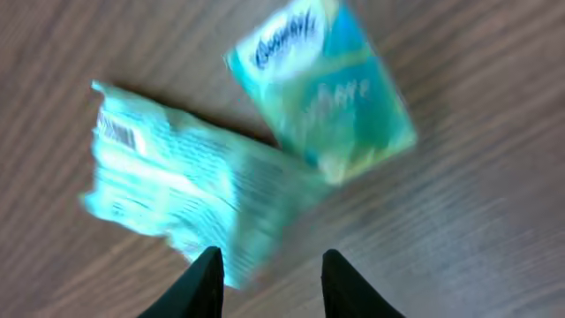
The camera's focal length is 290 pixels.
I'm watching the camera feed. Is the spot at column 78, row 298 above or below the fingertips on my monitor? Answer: Below.
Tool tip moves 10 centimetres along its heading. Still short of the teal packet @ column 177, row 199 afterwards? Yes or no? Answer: No.
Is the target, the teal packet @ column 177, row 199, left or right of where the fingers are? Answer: Left.
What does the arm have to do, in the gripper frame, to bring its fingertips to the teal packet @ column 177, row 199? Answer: Left 6.1 centimetres, down 2.1 centimetres, forward 7.0 centimetres.
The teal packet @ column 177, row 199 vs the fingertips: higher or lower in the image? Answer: Higher.
